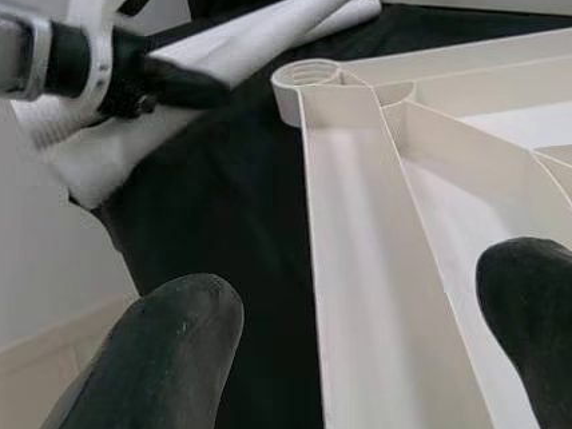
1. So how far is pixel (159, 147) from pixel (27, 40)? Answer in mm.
~141mm
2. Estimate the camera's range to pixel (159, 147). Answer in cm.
About 46.6cm from the camera.
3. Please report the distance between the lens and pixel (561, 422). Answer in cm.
It's roughly 7.3cm from the lens.
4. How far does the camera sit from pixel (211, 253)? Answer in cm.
34.4cm, roughly.
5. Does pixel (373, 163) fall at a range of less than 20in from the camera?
yes
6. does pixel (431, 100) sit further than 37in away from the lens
no
